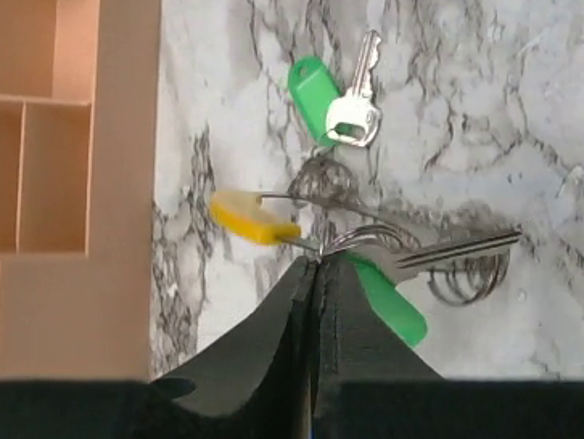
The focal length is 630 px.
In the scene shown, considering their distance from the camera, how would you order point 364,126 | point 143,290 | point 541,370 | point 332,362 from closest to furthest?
point 332,362
point 541,370
point 364,126
point 143,290

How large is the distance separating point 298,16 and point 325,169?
7.9cm

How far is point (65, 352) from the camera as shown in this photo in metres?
0.326

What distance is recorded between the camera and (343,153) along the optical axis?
0.963 ft

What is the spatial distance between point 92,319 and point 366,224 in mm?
155

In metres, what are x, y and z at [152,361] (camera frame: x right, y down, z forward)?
(-0.078, 0.079, 0.366)

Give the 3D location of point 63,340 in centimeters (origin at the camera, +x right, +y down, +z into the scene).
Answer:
(-11.2, 5.9, 32.5)

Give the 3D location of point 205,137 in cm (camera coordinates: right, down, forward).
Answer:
(-4.6, -4.5, 34.7)

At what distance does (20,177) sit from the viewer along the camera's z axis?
33.8cm

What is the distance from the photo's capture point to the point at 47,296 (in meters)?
0.318

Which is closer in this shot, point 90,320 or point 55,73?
point 90,320

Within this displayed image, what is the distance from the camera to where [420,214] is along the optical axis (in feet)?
0.883

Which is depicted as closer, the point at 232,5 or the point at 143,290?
the point at 232,5

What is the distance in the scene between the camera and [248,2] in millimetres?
332

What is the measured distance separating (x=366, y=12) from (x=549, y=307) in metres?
0.155

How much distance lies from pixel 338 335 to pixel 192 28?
29.6cm

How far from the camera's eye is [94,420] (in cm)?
3.4

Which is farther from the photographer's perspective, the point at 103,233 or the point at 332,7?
the point at 103,233

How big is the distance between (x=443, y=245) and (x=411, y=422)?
232 millimetres

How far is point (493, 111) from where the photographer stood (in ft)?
0.822

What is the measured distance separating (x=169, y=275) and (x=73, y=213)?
0.210 ft

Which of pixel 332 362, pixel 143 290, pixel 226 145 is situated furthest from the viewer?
pixel 143 290

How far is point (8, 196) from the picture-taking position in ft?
1.198
